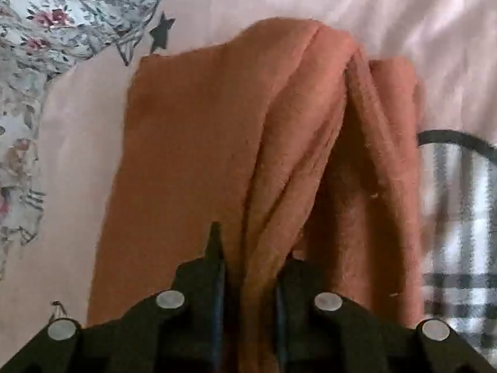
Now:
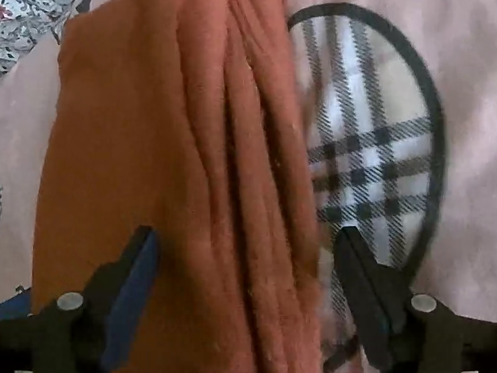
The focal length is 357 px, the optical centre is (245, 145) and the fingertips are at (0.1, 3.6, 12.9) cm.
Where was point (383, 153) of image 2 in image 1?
[490, 296]
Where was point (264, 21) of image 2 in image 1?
[394, 130]
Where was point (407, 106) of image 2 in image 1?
out of view
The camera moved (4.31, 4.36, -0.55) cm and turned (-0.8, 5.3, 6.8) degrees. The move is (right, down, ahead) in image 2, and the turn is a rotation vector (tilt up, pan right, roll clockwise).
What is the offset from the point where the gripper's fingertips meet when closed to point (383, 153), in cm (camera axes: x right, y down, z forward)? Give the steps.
Same point in image 1: (490, 296)
Lens distortion: too large to triangulate
Depth ≈ 12.1 cm
Right of the camera ≈ 4.9 cm
Down from the camera ≈ 0.3 cm
Offset = (right, down, depth) − fingertips = (4.9, 0.3, 12.1) − (0.1, 3.6, 12.9) = (4.8, -3.3, -0.8) cm
Between the fingers? no
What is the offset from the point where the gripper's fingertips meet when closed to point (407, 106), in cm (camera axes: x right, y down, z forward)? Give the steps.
Same point in image 1: out of view, so can't triangulate
Depth ≈ 11.4 cm
Right of the camera ≈ 5.6 cm
Down from the camera ≈ -1.3 cm
Offset = (right, down, depth) − fingertips = (5.6, -1.3, 11.4) − (0.1, 3.6, 12.9) = (5.5, -4.9, -1.5) cm
Between the fingers? no
